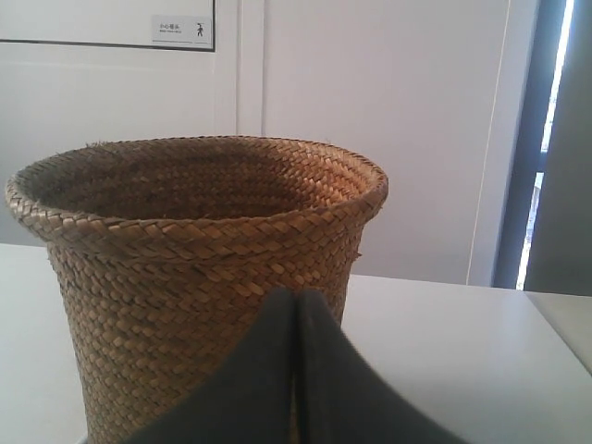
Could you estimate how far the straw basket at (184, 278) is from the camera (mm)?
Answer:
246 millimetres.
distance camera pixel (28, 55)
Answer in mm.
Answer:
1040 millimetres.
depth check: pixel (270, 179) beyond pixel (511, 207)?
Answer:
No.
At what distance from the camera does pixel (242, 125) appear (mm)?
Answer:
1032 millimetres.
